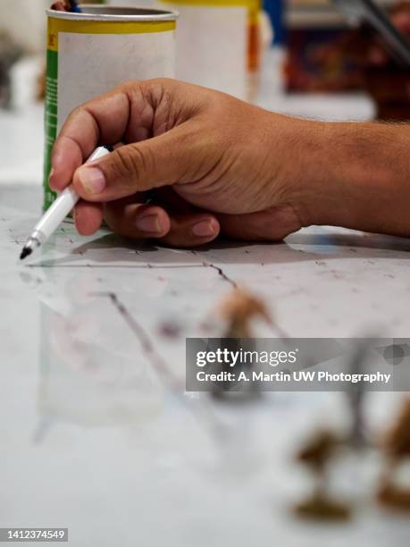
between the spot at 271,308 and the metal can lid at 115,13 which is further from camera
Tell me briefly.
It would be the metal can lid at 115,13.
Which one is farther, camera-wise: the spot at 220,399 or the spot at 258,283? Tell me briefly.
The spot at 258,283 is the farther one.
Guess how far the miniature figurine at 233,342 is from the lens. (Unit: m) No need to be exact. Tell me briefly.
About 0.58 metres.
